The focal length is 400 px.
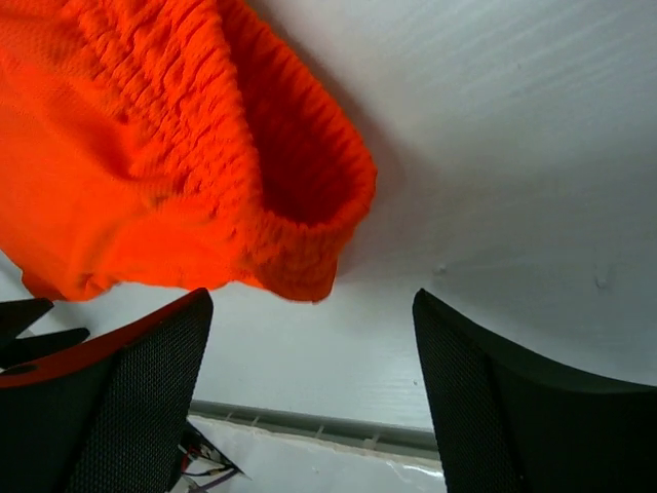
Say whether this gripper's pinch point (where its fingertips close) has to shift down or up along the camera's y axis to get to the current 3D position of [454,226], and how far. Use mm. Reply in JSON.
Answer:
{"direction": "up", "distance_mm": 25}

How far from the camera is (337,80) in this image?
12.1 cm

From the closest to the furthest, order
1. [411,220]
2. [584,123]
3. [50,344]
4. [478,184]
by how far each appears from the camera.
[584,123] < [478,184] < [411,220] < [50,344]

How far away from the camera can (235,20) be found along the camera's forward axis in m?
0.11

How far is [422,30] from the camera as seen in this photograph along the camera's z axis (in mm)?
101

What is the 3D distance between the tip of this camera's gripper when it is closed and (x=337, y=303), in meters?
0.04

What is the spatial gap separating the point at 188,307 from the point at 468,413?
8.3 cm

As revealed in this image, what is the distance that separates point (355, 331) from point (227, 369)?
0.540 feet

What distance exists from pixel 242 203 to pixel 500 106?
0.247ft

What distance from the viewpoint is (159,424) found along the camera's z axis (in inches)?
4.04

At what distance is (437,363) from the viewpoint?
0.375 feet

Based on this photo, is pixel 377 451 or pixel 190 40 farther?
pixel 377 451

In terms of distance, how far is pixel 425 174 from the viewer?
0.13 meters

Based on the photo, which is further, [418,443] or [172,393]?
[418,443]

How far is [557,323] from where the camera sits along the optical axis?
137mm

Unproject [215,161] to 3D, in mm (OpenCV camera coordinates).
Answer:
(-35, -28, 122)

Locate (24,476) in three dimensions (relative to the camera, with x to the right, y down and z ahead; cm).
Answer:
(-4.7, 3.4, 6.1)

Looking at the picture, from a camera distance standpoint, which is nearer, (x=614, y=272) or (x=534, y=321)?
(x=614, y=272)

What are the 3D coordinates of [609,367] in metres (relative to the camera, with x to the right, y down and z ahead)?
(0.097, 0.040, 0.138)

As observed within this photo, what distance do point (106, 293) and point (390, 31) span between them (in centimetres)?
34.0

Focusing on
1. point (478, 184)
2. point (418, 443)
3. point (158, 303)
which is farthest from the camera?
point (158, 303)

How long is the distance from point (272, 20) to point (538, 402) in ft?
0.39

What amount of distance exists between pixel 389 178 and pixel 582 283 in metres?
0.07

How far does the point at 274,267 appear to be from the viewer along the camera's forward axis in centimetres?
12.6

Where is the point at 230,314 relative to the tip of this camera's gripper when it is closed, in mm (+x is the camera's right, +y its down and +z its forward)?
(-57, 23, 108)

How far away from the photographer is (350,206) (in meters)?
0.12

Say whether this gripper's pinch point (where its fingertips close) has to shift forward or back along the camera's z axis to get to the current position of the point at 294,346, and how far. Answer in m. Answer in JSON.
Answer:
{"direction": "forward", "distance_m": 0.094}
